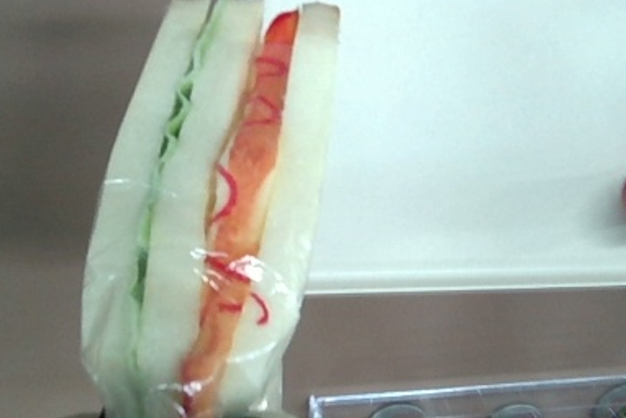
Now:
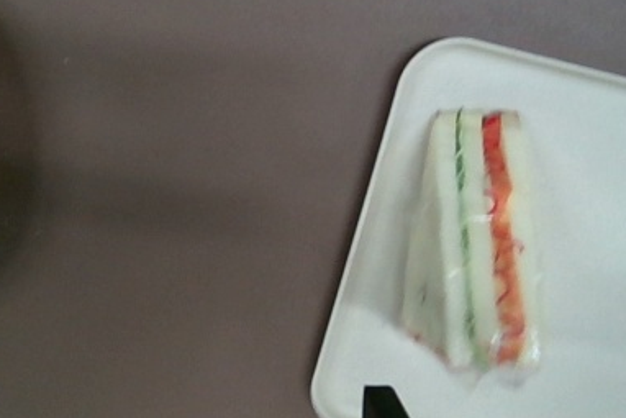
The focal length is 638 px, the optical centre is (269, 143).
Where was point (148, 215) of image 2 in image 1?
[38, 139]
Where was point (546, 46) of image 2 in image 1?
out of view
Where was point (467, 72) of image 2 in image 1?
out of view
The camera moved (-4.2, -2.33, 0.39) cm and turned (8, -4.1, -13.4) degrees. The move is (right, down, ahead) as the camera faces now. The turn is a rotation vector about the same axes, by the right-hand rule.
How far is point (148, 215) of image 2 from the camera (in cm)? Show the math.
Match in image 1: (38, 139)
Lens distortion: small
Corrected for the turn = (38, 139) rotated by (-8, 4.1, 13.4) degrees = (84, 179)
Disparity in x = 84 − 148 = -64 px
Pixels from centre = 84 − 269 = -185 px
Depth = (focal length × move right − pixels from centre × move ahead) / disparity = (638 × (-4.2) − (-185) × 0.39) / (-64) = (-2679.6 − (-72.15)) / (-64) = -2607.45 / (-64) = 40.7 cm
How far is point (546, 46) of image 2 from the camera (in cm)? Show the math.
Match in image 1: out of view, so can't triangulate
Depth by eye ≈ 36.6 cm
